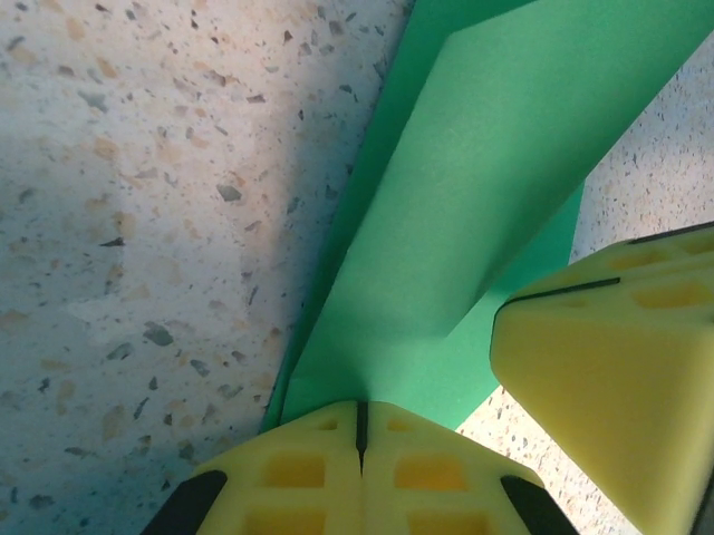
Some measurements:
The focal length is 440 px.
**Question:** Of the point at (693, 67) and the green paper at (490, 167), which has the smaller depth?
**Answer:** The green paper at (490, 167).

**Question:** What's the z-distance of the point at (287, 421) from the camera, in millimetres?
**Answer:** 85mm.

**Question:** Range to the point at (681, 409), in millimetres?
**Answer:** 57mm.

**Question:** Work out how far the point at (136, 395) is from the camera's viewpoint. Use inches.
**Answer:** 2.7in.

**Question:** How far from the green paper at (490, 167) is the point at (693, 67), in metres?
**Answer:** 0.204m.

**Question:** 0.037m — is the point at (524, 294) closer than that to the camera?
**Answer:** No.

